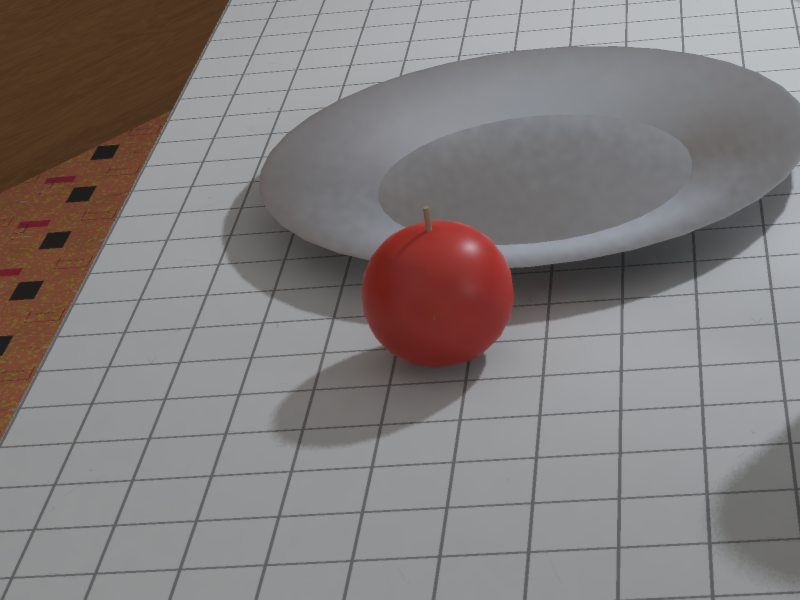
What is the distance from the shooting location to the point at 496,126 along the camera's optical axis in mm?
1061

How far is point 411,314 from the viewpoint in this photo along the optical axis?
81.9 centimetres

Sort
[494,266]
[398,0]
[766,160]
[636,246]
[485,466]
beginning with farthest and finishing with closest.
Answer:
1. [398,0]
2. [766,160]
3. [636,246]
4. [494,266]
5. [485,466]

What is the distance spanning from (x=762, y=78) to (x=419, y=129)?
17.3cm

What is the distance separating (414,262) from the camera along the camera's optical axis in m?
0.821

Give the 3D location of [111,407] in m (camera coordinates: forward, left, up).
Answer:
(0.856, 0.118, -0.044)

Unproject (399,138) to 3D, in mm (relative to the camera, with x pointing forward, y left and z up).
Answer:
(1055, 0, 82)

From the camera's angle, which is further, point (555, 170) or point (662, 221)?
point (555, 170)

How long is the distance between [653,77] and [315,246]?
0.703 feet

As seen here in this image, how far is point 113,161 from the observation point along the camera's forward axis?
10.652ft

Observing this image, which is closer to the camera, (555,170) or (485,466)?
(485,466)

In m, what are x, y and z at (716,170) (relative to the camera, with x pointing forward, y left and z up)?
(0.969, -0.147, 0.060)

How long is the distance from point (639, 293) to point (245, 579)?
242mm

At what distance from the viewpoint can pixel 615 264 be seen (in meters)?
0.913

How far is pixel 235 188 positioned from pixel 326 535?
33.1 centimetres

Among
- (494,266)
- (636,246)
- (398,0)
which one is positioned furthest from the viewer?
(398,0)

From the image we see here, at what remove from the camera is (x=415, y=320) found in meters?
0.819

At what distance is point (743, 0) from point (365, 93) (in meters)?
0.249

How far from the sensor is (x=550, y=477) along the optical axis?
2.509 ft

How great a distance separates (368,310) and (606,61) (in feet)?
1.012

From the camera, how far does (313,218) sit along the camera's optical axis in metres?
0.961

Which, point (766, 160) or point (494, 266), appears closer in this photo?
point (494, 266)

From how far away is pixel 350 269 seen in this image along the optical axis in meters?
0.943
